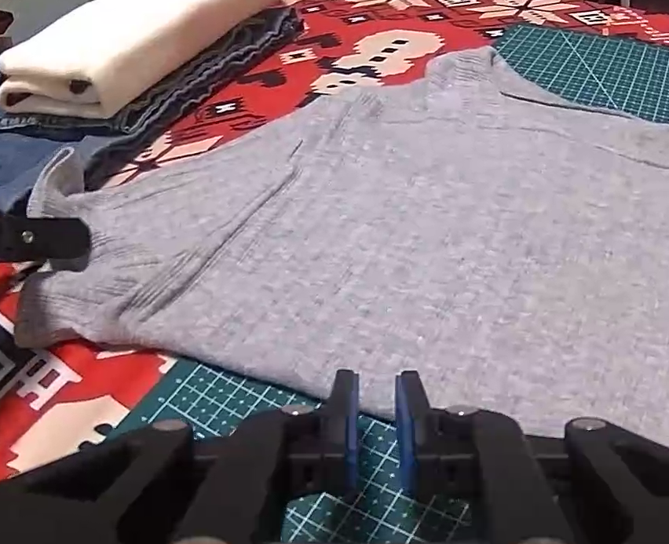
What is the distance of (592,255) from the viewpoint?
21.1 cm

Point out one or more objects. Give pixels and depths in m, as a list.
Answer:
- gray shirt (520, 227): 0.230 m
- table (435, 8): 0.487 m

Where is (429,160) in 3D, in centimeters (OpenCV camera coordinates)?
(4.5, -5.4, 27.6)

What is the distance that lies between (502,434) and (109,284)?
0.673 ft

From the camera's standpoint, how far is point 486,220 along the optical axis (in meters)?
0.237

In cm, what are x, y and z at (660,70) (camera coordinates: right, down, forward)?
(22.4, -13.8, 34.0)

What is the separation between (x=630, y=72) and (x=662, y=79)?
23mm

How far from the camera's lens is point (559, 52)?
14.82 inches

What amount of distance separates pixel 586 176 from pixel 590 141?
29 millimetres

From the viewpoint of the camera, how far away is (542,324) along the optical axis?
19.4cm

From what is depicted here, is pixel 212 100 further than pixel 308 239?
Yes

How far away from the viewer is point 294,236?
0.255m

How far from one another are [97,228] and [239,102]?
15.3 cm

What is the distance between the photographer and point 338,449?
0.092 metres

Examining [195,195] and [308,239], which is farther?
[195,195]

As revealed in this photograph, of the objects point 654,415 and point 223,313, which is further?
point 223,313

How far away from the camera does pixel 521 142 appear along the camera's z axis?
0.269m

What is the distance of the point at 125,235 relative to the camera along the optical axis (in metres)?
0.279
